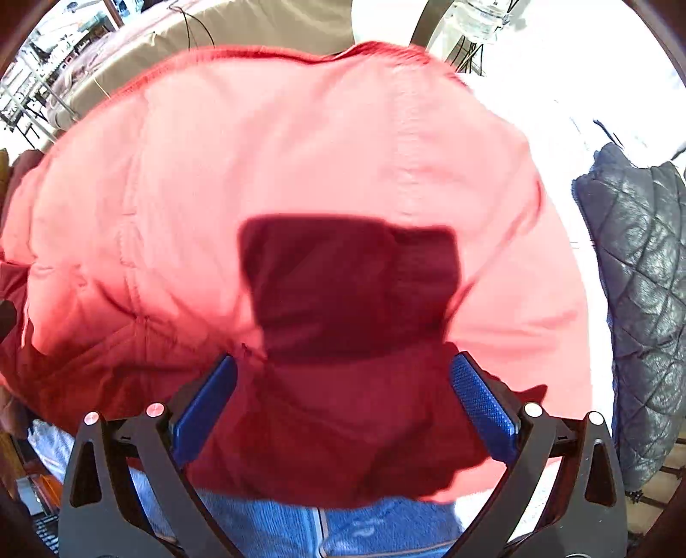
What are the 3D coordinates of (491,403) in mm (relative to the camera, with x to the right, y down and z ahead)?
(51, 43, 73)

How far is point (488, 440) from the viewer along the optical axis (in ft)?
0.23

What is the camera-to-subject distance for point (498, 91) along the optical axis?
0.851 feet

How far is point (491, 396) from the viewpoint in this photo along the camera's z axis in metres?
0.07

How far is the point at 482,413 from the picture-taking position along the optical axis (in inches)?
3.06

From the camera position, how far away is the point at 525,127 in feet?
0.83

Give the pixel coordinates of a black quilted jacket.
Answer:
(643, 301)

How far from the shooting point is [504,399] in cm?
7.0

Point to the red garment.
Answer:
(300, 172)

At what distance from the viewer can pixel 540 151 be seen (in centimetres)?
25.2

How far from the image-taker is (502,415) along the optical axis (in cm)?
6.4
